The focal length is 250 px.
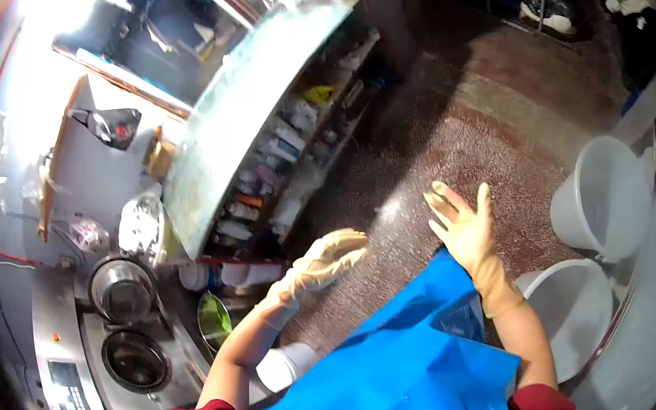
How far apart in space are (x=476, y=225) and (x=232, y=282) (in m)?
1.51

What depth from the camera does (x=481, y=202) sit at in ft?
1.12

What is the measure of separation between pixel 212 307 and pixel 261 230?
2.754ft

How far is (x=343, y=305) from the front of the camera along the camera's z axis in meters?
1.44

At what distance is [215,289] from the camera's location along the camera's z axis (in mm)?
1867

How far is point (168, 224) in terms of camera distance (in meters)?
1.50

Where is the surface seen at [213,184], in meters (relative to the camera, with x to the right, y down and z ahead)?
(-0.505, -0.088, 0.994)

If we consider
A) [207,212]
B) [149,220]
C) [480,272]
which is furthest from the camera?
[149,220]

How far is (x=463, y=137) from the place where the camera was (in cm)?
128.3

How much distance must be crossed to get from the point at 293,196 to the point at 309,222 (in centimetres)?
23.0

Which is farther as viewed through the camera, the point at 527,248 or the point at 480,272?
the point at 527,248

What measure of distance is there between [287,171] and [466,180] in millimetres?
993

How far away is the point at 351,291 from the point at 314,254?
1124 millimetres

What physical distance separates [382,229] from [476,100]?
106.4cm

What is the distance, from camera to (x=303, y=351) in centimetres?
132.2

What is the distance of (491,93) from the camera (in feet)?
4.12

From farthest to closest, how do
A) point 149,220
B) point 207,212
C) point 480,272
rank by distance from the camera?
point 149,220 > point 207,212 > point 480,272

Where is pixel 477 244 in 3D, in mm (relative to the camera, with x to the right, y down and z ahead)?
(245, 67, 348)

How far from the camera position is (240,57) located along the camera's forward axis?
46.00 inches

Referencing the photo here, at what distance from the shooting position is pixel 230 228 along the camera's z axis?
47.61 inches

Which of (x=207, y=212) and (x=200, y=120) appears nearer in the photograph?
(x=207, y=212)

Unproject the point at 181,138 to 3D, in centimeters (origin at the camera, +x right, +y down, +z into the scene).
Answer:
(-94.5, -42.0, 132.9)

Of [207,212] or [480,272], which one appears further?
[207,212]
